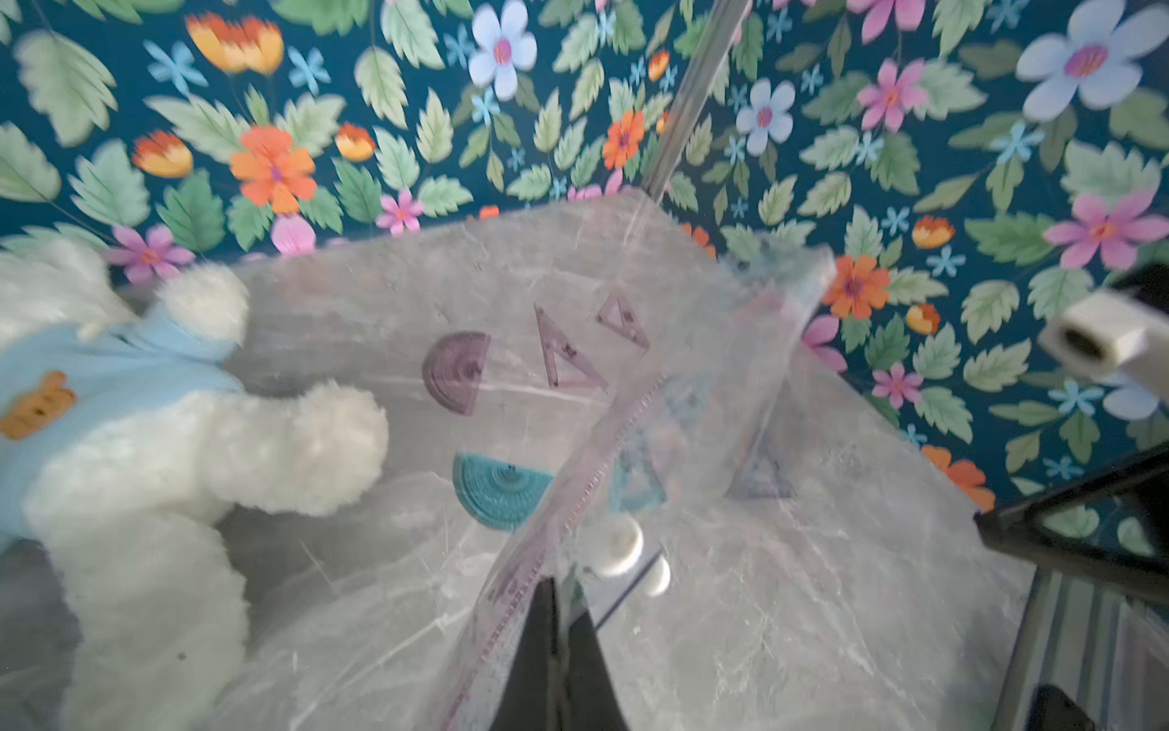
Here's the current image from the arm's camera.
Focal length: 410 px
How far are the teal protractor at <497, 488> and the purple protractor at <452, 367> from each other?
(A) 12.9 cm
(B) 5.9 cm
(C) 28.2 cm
(A)

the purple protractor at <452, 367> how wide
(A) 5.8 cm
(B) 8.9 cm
(A)

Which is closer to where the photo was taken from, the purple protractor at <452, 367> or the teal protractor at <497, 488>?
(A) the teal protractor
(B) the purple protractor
(A)

